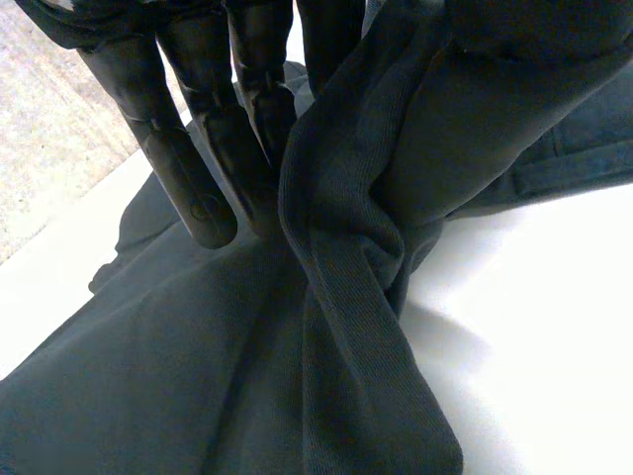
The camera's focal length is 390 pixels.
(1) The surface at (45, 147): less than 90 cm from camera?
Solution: yes
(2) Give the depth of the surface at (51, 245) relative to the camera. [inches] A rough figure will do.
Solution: Its depth is about 21 in.
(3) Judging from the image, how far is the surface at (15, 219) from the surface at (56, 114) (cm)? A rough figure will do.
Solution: Just about 17 cm.
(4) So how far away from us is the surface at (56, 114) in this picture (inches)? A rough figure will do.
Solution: 22 in.
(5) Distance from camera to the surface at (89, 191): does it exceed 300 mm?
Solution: yes
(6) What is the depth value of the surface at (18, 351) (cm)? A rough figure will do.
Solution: Approximately 38 cm.
